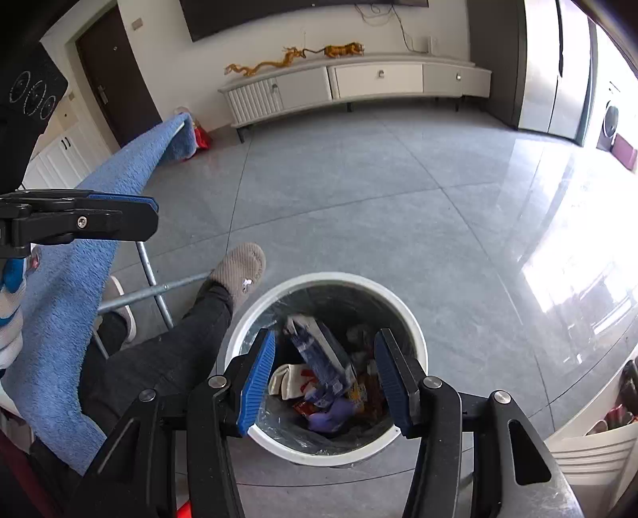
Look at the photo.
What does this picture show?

It shows a gripper with blue pads above a lined rubbish bin on a grey tiled floor in a home.

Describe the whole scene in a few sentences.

A black gripper with blue pads is held over a round white bin lined with a dark bag and partly filled with rubbish. A person in dark trousers and slippers sits beside it, with a blue cloth nearby. Behind them are a shiny grey tiled floor, a long white cabinet with tiger figures on top, and a dark door.

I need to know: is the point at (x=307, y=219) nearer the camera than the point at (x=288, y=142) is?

yes

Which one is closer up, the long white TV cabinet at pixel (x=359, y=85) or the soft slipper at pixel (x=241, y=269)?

the soft slipper

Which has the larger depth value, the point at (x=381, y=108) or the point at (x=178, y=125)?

the point at (x=381, y=108)

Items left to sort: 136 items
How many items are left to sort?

There are 136 items left to sort.

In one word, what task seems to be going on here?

Disposal

